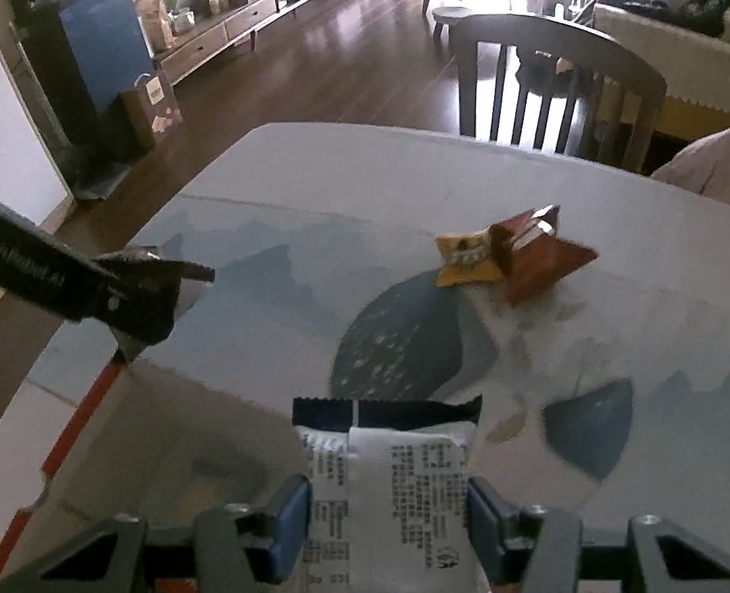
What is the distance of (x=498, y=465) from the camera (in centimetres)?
33.6

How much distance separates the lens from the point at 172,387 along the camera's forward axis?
30.7cm

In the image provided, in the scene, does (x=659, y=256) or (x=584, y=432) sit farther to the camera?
(x=659, y=256)

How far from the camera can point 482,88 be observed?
2.33 meters

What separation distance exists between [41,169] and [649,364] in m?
2.15

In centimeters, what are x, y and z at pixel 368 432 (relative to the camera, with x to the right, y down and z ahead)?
(0.1, 4.1, 14.7)

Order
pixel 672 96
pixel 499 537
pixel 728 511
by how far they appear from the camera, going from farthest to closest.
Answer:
pixel 672 96 → pixel 728 511 → pixel 499 537

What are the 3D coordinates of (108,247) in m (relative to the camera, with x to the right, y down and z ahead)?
(-0.968, -0.214, 1.726)

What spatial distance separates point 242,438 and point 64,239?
1917 mm

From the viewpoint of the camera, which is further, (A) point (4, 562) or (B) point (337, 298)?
(B) point (337, 298)

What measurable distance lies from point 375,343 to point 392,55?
2638mm

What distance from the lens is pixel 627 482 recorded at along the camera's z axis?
311mm

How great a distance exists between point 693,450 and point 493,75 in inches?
98.49

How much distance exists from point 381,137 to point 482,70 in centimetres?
221.0

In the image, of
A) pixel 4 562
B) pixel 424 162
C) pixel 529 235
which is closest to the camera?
pixel 4 562

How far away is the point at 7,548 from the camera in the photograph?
21.5 centimetres

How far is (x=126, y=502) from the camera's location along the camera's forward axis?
32.0cm

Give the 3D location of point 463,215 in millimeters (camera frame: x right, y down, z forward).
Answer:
(101, -86, 510)

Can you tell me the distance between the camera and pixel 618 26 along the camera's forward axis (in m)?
1.42

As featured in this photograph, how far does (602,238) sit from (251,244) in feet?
1.19

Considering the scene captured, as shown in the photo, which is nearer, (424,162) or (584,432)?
(584,432)

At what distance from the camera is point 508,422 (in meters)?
0.36

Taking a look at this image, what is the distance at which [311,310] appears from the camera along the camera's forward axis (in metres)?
0.45
